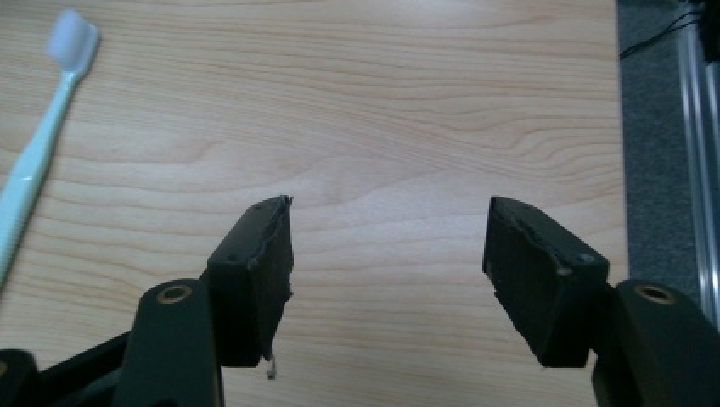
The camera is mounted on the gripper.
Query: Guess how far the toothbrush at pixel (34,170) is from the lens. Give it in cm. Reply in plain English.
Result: Looking through the camera, the toothbrush at pixel (34,170) is about 16.7cm away.
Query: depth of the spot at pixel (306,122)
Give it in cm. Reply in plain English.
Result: The depth of the spot at pixel (306,122) is 18.2cm.
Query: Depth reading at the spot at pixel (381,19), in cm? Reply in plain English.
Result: The distance between the lens and the spot at pixel (381,19) is 19.8cm.
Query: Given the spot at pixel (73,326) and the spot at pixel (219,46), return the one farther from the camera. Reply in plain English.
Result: Comparing the spot at pixel (73,326) with the spot at pixel (219,46), the object at greater depth is the spot at pixel (219,46).
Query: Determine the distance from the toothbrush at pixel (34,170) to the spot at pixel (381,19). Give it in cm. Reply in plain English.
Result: Between the toothbrush at pixel (34,170) and the spot at pixel (381,19), the distance is 18.3cm.
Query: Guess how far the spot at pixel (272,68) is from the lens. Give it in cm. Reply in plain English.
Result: Seen from the camera, the spot at pixel (272,68) lies at a depth of 18.9cm.
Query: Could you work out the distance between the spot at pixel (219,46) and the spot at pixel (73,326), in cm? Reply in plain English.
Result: In the real scene, the spot at pixel (219,46) and the spot at pixel (73,326) are separated by 14.7cm, point to point.
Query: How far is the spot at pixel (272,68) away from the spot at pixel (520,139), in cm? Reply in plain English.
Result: Measured point to point, the spot at pixel (272,68) and the spot at pixel (520,139) are 13.0cm apart.
